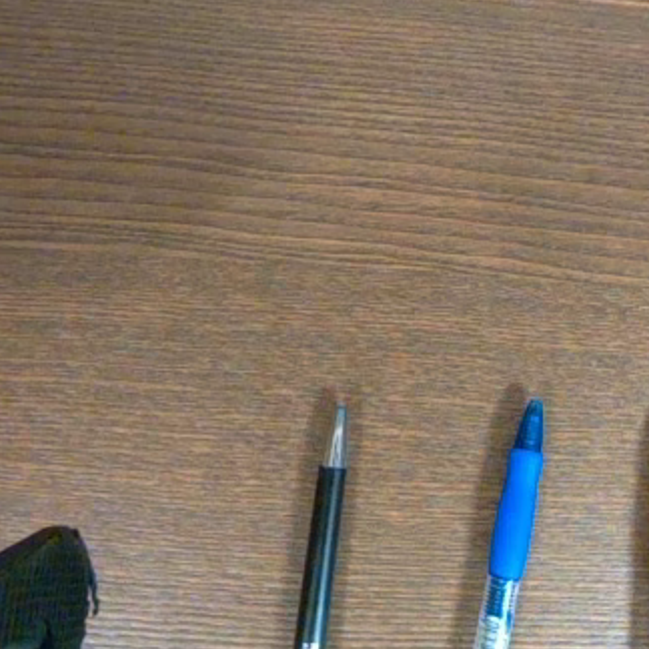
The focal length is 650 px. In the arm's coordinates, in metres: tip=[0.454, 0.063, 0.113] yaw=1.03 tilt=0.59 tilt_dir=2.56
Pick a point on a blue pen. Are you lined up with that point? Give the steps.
Blue pen: at (515, 519)
Spot straight below the gripper: (400, 478)
Error right in the image ≈ 0.037 m
Error up in the image ≈ -0.011 m
Image right, in the arm's axes = (cos(yaw), sin(yaw)) = (cos(1.03), sin(1.03)) = (0.515, 0.857)
Image up, in the arm's axes = (-sin(yaw), cos(yaw)) = (-0.857, 0.515)
Move = error right × image right + error up × image up = 0.037 × (0.515, 0.857) + (-0.011) × (-0.857, 0.515) = (0.028, 0.026) m
New position = tip + move = (0.454, 0.063) + (0.028, 0.026) = (0.482, 0.089) m
Distance to move = √(0.028² + 0.026²) = 0.038 m
Lined up (within 0.02 m)? 0.038 ≥ 0.02, so no
